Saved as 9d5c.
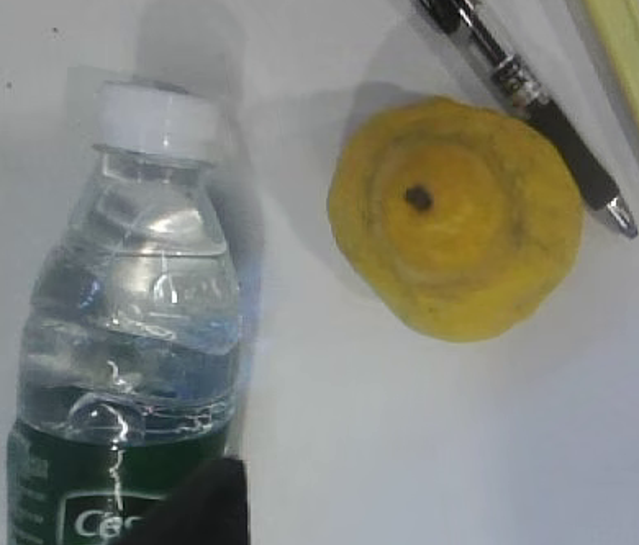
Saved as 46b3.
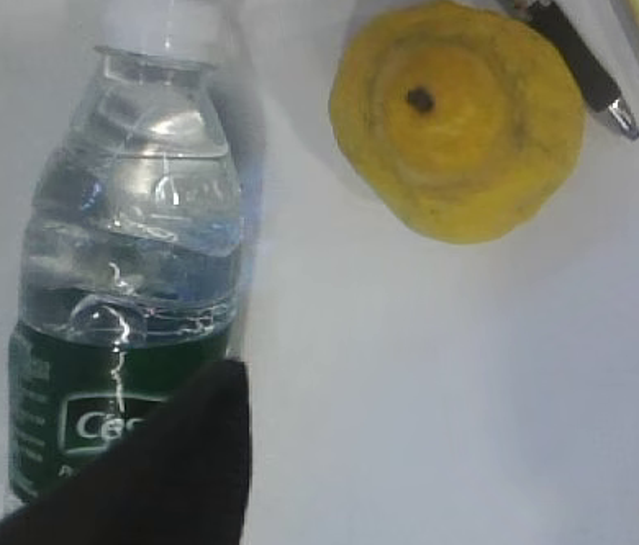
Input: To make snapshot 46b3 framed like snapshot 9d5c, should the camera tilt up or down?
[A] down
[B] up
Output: B
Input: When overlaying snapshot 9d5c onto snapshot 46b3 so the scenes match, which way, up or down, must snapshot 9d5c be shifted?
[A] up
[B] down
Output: A
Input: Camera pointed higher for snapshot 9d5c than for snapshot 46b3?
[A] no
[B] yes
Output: B
